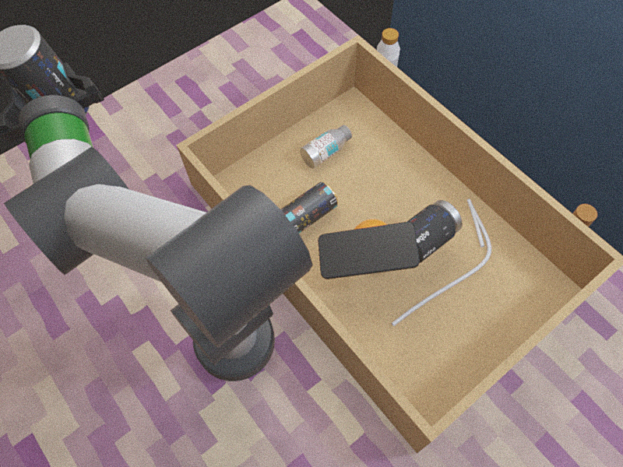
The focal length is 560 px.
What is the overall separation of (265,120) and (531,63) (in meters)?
0.68

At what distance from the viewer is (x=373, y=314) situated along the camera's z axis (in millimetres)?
906

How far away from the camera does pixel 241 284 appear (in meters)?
0.43

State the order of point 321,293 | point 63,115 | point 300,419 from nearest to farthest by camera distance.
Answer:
1. point 63,115
2. point 300,419
3. point 321,293

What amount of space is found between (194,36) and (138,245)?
6.068ft

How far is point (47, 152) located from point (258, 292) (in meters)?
0.31

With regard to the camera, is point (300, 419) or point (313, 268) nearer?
point (300, 419)

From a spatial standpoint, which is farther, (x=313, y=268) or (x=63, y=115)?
(x=313, y=268)

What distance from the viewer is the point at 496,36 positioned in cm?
133.5

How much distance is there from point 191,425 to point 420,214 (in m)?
0.47

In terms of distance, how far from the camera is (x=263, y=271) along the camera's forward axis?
442mm

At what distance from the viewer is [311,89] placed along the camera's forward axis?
3.434 feet

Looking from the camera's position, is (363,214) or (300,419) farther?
(363,214)

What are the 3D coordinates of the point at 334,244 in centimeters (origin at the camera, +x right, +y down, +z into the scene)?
(3.6, 1.6, 86.7)

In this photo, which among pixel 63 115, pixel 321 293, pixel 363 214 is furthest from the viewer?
pixel 363 214

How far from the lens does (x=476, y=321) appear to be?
2.943 feet

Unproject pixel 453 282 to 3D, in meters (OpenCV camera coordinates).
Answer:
(0.235, 0.081, 0.924)

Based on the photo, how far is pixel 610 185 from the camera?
131.7 cm

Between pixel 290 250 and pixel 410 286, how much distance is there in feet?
1.69

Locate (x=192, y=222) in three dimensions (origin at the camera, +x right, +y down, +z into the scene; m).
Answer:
(-0.101, -0.010, 0.475)

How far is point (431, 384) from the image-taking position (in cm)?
85.2

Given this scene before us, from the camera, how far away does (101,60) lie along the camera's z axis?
209.5 cm

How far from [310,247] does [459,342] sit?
0.29 meters
